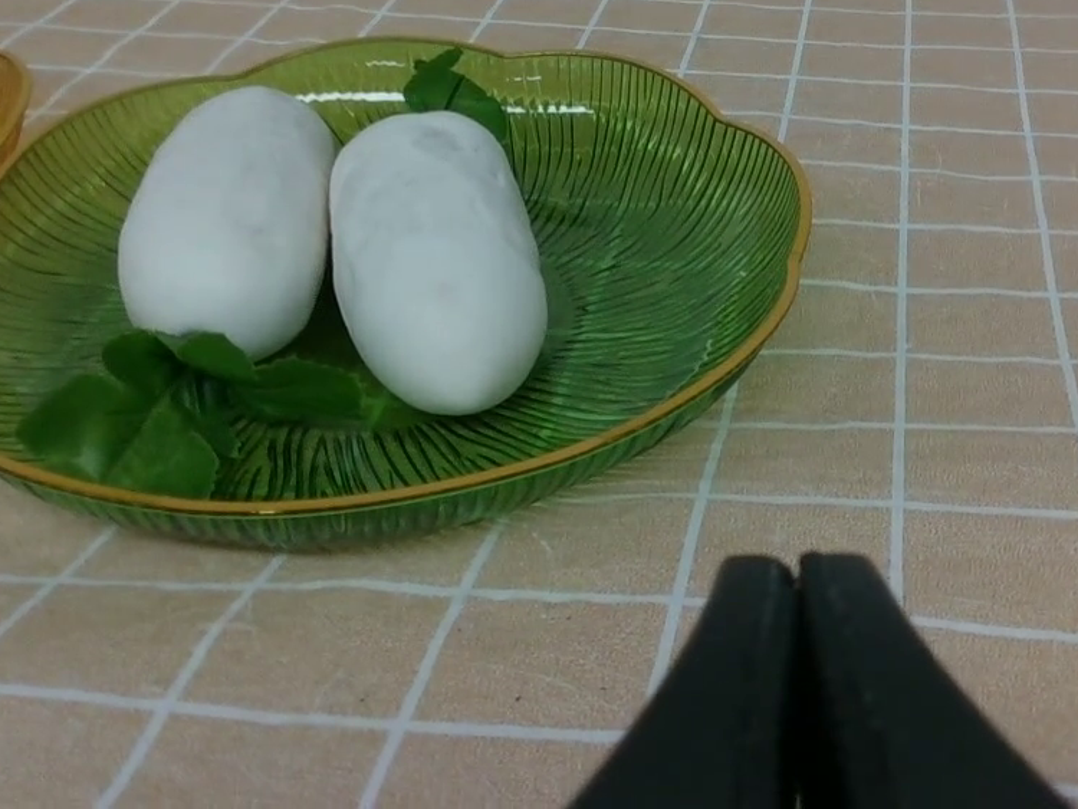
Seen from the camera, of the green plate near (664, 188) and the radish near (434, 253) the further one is the green plate.
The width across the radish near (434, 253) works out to 5.3 centimetres.
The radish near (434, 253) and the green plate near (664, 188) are 11.5 centimetres apart.
